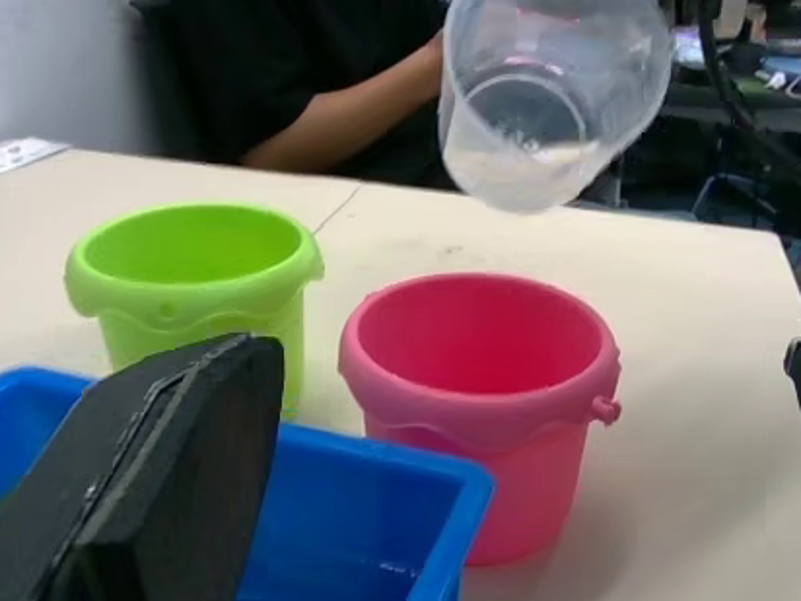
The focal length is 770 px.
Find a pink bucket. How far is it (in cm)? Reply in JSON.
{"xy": [492, 368], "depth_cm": 38.4}
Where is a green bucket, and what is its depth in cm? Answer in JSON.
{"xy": [203, 288], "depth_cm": 35.2}
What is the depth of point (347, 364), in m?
0.310
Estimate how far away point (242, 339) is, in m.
0.087
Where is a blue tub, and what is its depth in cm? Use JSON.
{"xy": [368, 524], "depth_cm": 27.7}
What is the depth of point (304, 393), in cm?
43.5
